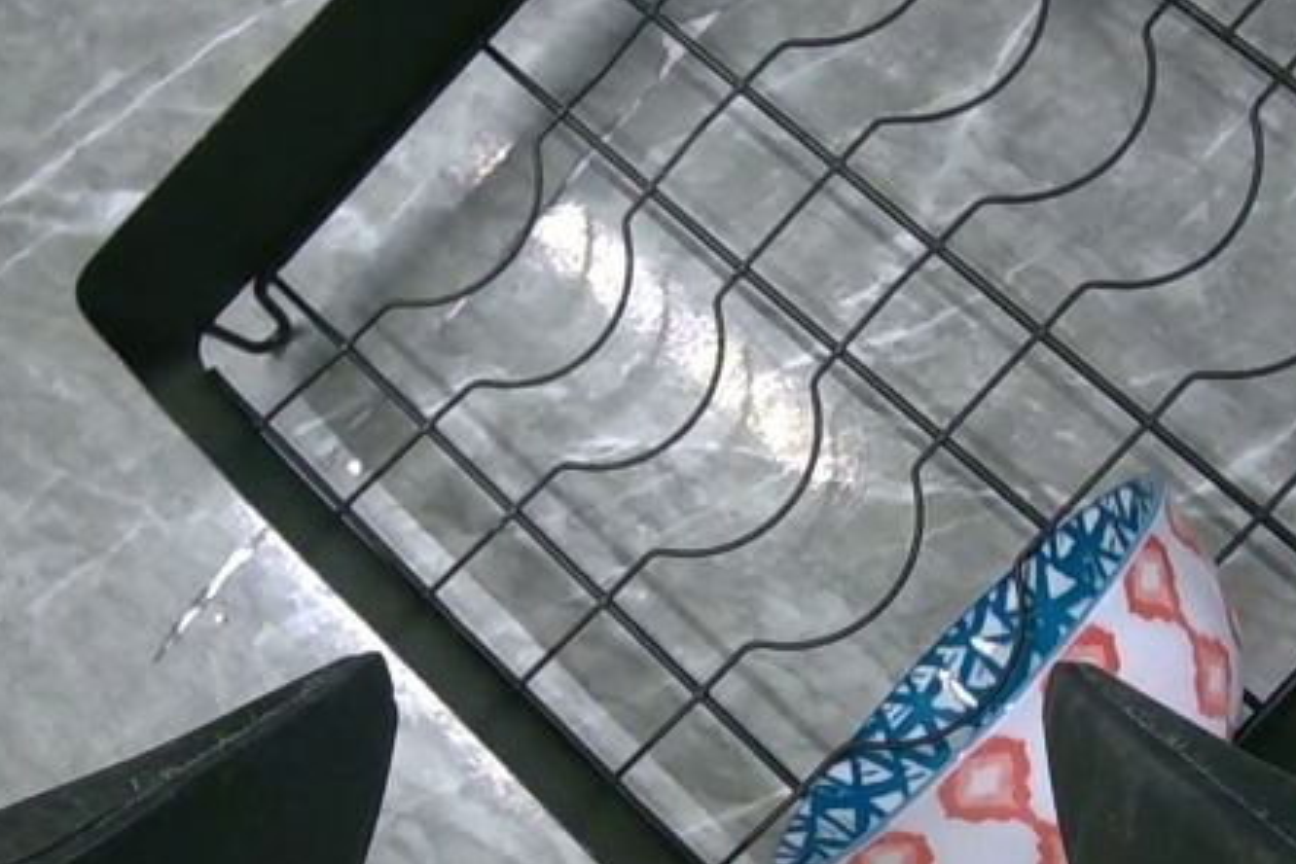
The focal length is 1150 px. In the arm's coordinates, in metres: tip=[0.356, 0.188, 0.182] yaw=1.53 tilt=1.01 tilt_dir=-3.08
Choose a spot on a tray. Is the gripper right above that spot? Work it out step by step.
Tray: pixel (719, 237)
Going straight down, the gripper lands at: (837, 692)
Error right in the picture ≈ -0.033 m
Error up in the picture ≈ 0.131 m
Picture right, in the arm's axes = (cos(yaw), sin(yaw)) = (cos(1.53), sin(1.53)) = (0.041, 0.999)
Picture up, in the arm's axes = (-sin(yaw), cos(yaw)) = (-0.999, 0.041)
Move = error right · picture right + error up · picture up = -0.033 · (0.041, 0.999) + 0.131 · (-0.999, 0.041) = (-0.132, -0.028) m
Goal = tip + move = (0.356, 0.188) + (-0.132, -0.028) = (0.224, 0.160) m
Length of the move = √((-0.132)² + (-0.028)²) = 0.135 m
Lined up (within 0.02 m)? 0.135 ≥ 0.02, so no
